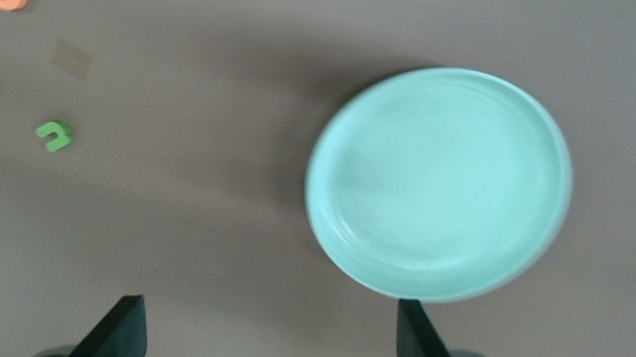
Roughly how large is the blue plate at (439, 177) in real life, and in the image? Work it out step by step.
Real size ≈ 19.8 cm
Edge pixels: (306, 185), (571, 185)
Size in the image = 571 − 306 = 265 px
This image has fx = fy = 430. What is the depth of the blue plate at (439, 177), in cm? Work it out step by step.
Depth = focal length × real size / size in the image = 430 × 19.8 / 265 = 32.1 cm
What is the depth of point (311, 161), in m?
0.356
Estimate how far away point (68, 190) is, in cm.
38.8
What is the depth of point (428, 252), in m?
0.366
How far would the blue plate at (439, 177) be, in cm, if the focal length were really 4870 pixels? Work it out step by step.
Depth = focal length × real size / size in the image = 4870 × 19.8 / 265 = 363.9 cm
